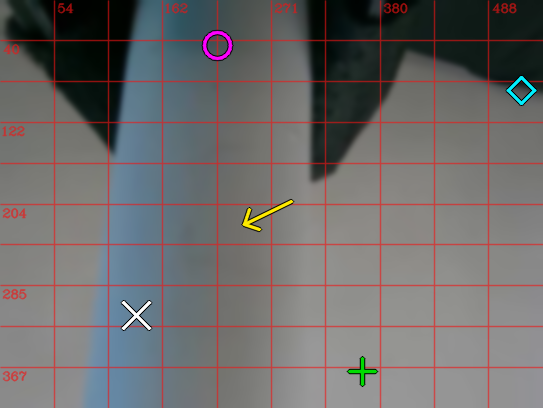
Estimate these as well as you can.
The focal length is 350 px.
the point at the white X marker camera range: 6 cm.
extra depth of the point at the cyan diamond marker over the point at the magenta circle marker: 43 cm.
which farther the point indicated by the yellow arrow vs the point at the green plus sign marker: The point at the green plus sign marker.
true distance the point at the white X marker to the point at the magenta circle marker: 5 cm.
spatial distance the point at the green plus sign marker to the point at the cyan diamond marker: 45 cm.
